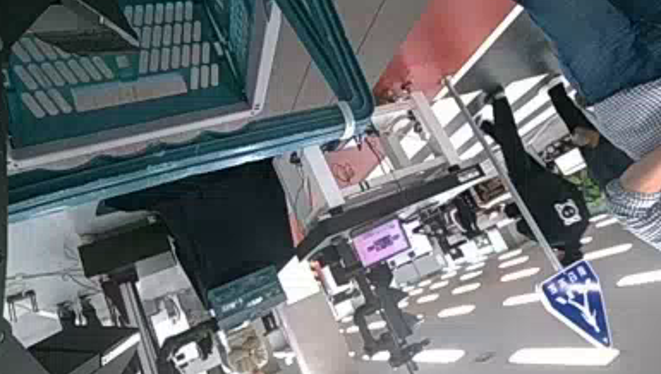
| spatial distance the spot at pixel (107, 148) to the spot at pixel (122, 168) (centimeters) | 18.8 |
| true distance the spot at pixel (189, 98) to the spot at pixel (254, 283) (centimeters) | 220.1 |
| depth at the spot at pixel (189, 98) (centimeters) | 32.4 |
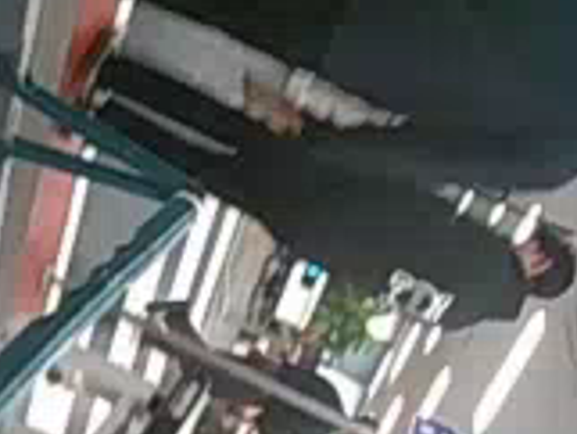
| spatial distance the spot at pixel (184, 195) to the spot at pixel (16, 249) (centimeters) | 54.9 |
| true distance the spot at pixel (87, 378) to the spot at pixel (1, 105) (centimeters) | 243.9 |
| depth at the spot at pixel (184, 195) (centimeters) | 36.8 |
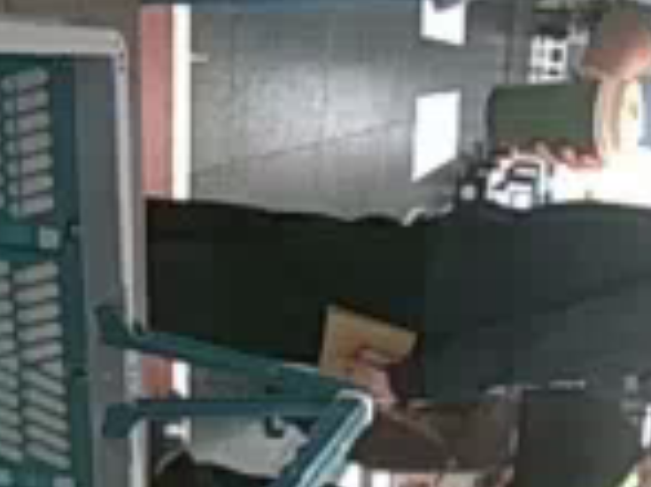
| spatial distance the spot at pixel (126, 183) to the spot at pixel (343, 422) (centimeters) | 14.3 |
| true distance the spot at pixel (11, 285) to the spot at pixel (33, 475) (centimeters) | 9.3 |
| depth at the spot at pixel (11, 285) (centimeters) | 46.2 |
